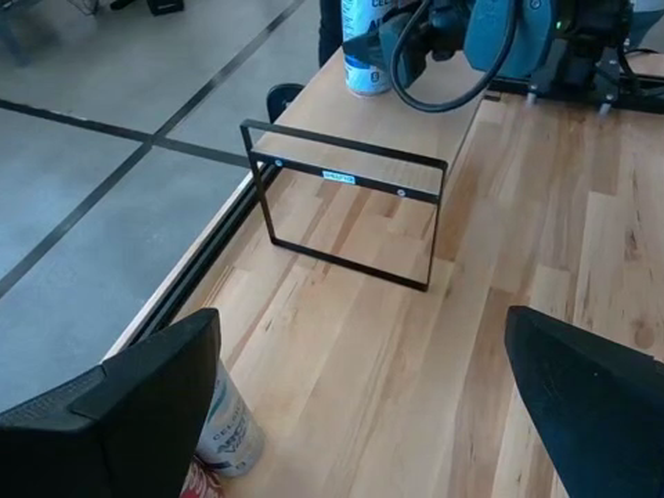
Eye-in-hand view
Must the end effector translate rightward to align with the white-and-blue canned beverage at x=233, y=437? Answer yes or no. No.
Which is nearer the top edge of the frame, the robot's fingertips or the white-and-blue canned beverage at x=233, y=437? The robot's fingertips.
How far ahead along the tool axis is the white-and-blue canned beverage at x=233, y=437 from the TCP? Around 18.1 centimetres.
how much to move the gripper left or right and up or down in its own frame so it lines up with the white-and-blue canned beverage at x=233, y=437 Left: 8.2 centimetres, down: 19.9 centimetres.
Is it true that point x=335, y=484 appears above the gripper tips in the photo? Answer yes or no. No.
